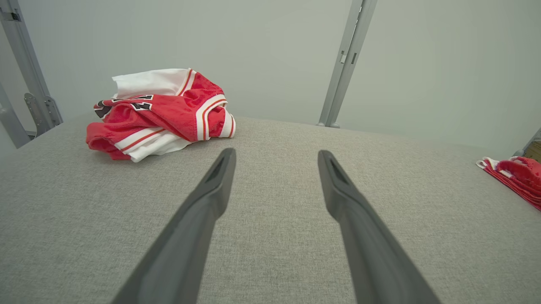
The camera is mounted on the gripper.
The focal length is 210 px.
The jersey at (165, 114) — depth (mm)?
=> That's 262 mm.
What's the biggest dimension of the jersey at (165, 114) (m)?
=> Maybe 0.196 m.
